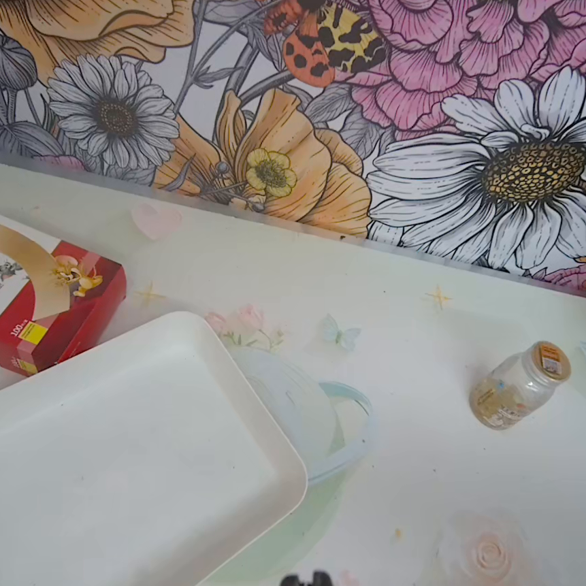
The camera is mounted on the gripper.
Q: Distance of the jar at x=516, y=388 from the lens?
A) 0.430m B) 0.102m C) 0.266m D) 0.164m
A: A
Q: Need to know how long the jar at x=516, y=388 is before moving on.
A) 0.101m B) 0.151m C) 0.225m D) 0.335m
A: A
